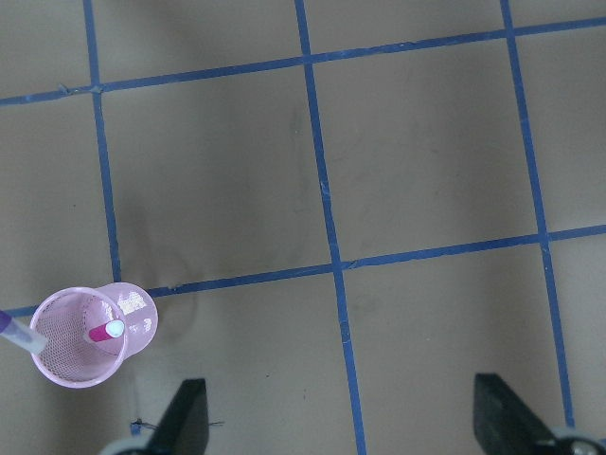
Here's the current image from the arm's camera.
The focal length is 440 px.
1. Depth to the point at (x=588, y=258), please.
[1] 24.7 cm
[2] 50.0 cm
2
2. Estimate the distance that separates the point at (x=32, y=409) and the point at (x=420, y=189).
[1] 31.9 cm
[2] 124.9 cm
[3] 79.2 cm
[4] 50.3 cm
4
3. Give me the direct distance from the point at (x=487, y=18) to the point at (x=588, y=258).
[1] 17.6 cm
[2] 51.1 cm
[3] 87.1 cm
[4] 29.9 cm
4
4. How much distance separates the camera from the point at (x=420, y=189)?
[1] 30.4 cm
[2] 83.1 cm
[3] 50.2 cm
3
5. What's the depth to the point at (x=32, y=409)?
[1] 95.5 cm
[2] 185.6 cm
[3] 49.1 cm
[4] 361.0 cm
3
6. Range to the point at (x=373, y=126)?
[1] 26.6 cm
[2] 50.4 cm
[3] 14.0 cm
2
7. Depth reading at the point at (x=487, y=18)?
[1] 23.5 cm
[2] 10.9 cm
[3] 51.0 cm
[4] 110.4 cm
3
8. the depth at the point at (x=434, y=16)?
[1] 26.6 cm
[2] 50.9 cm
2
